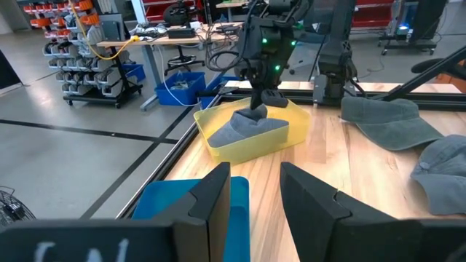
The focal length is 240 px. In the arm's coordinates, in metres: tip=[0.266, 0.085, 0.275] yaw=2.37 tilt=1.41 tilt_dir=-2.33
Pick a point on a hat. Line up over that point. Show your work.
Hat: pixel (244, 131)
Where the gripper would land: below the picture
Error right in the picture ≈ -0.011 m
Error up in the picture ≈ 0.364 m
Picture right, in the arm's axes = (cos(yaw), sin(yaw)) = (cos(2.37), sin(2.37)) = (-0.717, 0.697)
Picture up, in the arm's axes = (-sin(yaw), cos(yaw)) = (-0.697, -0.717)
Move = error right · picture right + error up · picture up = -0.011 · (-0.717, 0.697) + 0.364 · (-0.697, -0.717) = (-0.246, -0.269) m
Goal = tip + move = (0.266, 0.085) + (-0.246, -0.269) = (0.020, -0.184) m
Distance to move = √((-0.246)² + (-0.269)²) = 0.365 m
Lined up before the move (within 0.02 m)? 0.365 ≥ 0.02, so no
